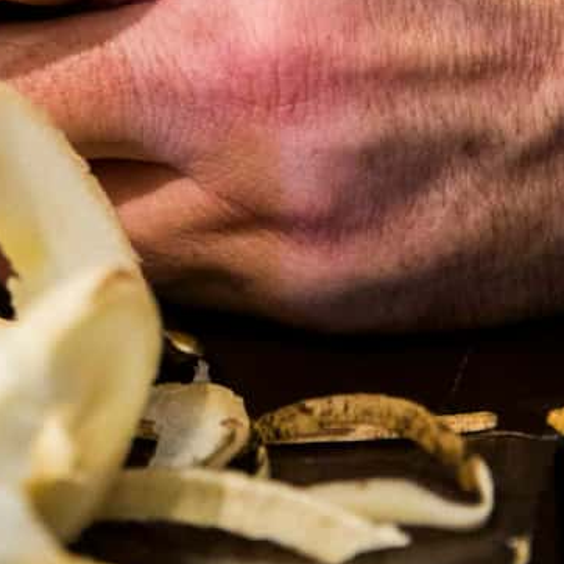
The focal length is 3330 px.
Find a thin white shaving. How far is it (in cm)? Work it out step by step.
Location: (250, 510)
Endpoints: (116, 483), (407, 541)
Size in pixels = sqrt((407 - 116)^2 + (541 - 483)^2) = 297 px
True size: about 5.5 cm
Distance from the camera = focal length * true size / size in pixels = 3330 * 5.5 / 297 = 61.7 cm
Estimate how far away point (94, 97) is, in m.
0.655
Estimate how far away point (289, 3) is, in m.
0.656
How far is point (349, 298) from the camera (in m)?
0.670
